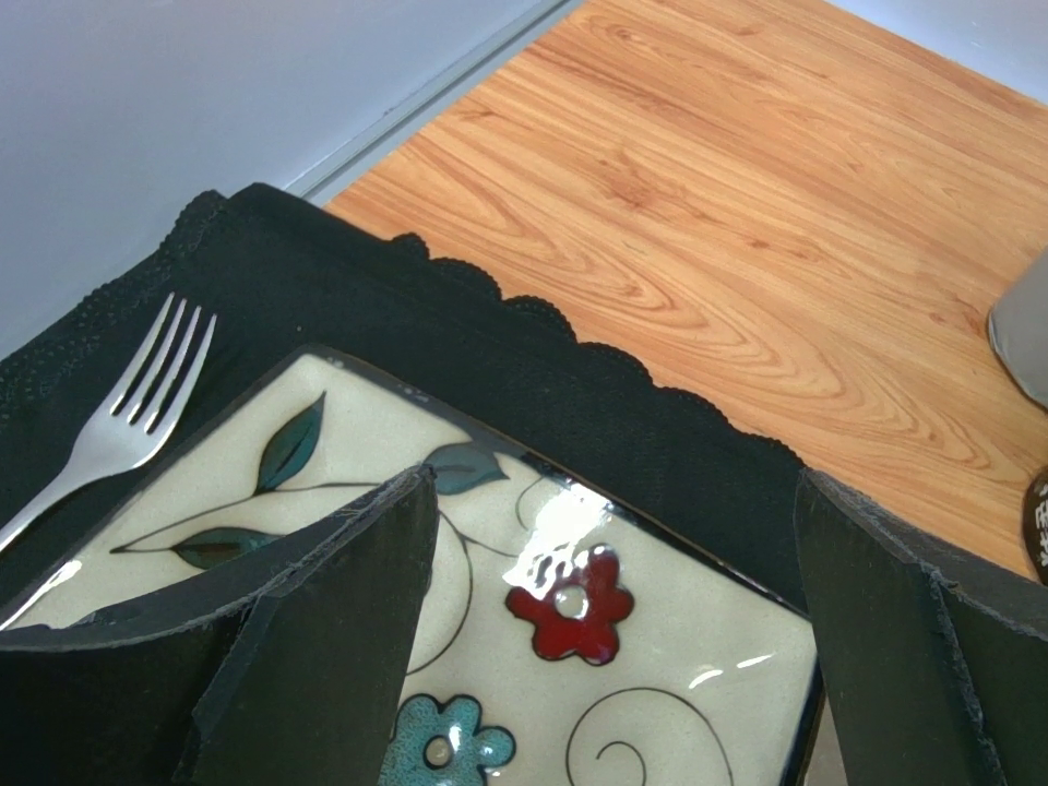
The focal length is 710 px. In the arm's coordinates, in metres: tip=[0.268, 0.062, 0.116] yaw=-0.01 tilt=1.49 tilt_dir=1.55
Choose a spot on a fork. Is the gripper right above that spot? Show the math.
Fork: pixel (131, 424)
Going straight down, the gripper lands at: (562, 621)
Gap right in the picture ≈ -0.152 m
Gap up in the picture ≈ 0.058 m
Picture right, in the arm's axes = (cos(yaw), sin(yaw)) = (cos(-0.01), sin(-0.01)) = (1.000, -0.010)
Picture up, in the arm's axes = (-sin(yaw), cos(yaw)) = (0.010, 1.000)
Move = gap right × picture right + gap up × picture up = -0.152 × (1.000, -0.010) + 0.058 × (0.010, 1.000) = (-0.151, 0.060) m
Goal = tip + move = (0.268, 0.062) + (-0.151, 0.060) = (0.117, 0.122) m
Length of the move = √((-0.151)² + 0.060²) = 0.162 m
Lined up (within 0.02 m)? 0.162 ≥ 0.02, so no
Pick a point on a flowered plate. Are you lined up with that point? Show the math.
Flowered plate: pixel (611, 669)
Going straight down, the gripper lands at: (562, 621)
Gap right in the picture ≈ 0.016 m
Gap up in the picture ≈ -0.014 m
Picture right, in the arm's axes = (cos(yaw), sin(yaw)) = (cos(-0.01), sin(-0.01)) = (1.000, -0.010)
Picture up, in the arm's axes = (-sin(yaw), cos(yaw)) = (0.010, 1.000)
Move = gap right × picture right + gap up × picture up = 0.016 × (1.000, -0.010) + (-0.014) × (0.010, 1.000) = (0.016, -0.014) m
Goal = tip + move = (0.268, 0.062) + (0.016, -0.014) = (0.284, 0.048) m
Length of the move = √(0.016² + (-0.014)²) = 0.021 m
Lined up (within 0.02 m)? 0.021 ≥ 0.02, so no
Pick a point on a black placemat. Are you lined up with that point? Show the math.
Black placemat: pixel (306, 282)
Going straight down, the gripper lands at: (562, 621)
Gap right in the picture ≈ -0.109 m
Gap up in the picture ≈ 0.125 m
Picture right, in the arm's axes = (cos(yaw), sin(yaw)) = (cos(-0.01), sin(-0.01)) = (1.000, -0.010)
Picture up, in the arm's axes = (-sin(yaw), cos(yaw)) = (0.010, 1.000)
Move = gap right × picture right + gap up × picture up = -0.109 × (1.000, -0.010) + 0.125 × (0.010, 1.000) = (-0.108, 0.126) m
Goal = tip + move = (0.268, 0.062) + (-0.108, 0.126) = (0.160, 0.188) m
Length of the move = √((-0.108)² + 0.126²) = 0.166 m
Lined up (within 0.02 m)? 0.166 ≥ 0.02, so no
